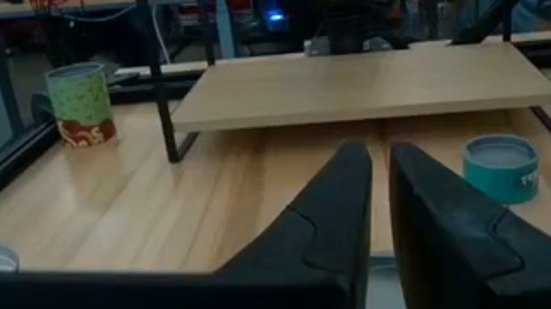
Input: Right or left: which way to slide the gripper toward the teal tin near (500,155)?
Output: right
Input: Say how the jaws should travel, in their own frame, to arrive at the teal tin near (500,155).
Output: 12.8 centimeters to the right, then 17.3 centimeters down, then 33.1 centimeters forward
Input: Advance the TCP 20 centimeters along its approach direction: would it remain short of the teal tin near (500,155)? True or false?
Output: true
